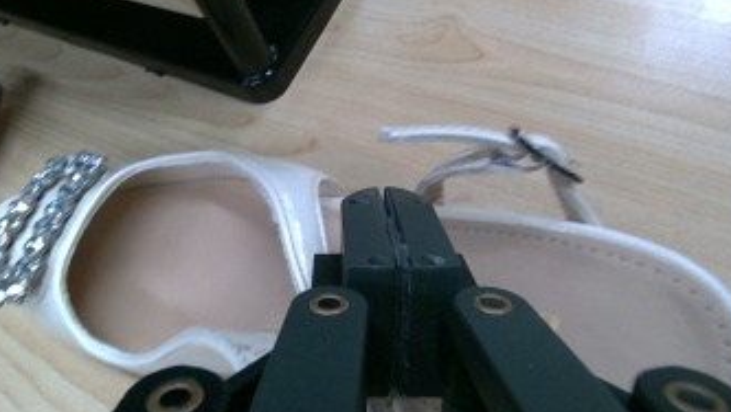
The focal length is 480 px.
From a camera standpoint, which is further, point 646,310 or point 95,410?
point 95,410

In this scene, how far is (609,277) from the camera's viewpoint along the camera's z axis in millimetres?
134

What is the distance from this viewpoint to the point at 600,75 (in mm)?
181

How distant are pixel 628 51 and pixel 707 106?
0.110ft

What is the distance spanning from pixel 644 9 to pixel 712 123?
0.05m

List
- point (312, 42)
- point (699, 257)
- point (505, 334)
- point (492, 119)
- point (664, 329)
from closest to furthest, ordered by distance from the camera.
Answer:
point (505, 334), point (664, 329), point (699, 257), point (492, 119), point (312, 42)

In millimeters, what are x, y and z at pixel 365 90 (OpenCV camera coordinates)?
(0, -48, 199)

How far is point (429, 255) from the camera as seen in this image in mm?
83

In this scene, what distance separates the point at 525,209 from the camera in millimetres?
165

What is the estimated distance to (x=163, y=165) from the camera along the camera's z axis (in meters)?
0.17

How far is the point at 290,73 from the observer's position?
20.6 cm

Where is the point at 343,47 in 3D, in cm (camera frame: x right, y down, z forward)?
(-1.0, -7.1, 21.1)

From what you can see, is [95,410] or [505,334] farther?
[95,410]

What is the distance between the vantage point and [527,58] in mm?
190

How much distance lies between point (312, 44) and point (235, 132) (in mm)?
53

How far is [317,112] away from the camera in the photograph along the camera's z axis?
0.652ft

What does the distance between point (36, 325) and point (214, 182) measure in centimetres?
9.6

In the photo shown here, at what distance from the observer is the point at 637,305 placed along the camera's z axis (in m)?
0.13

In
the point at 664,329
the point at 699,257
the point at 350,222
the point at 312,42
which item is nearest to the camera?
the point at 350,222

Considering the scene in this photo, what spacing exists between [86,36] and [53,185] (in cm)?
11.1

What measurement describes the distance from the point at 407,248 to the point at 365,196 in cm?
3.0

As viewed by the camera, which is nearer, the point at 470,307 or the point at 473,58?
the point at 470,307

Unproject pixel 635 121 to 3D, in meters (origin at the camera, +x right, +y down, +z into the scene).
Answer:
(0.094, -0.030, 0.171)
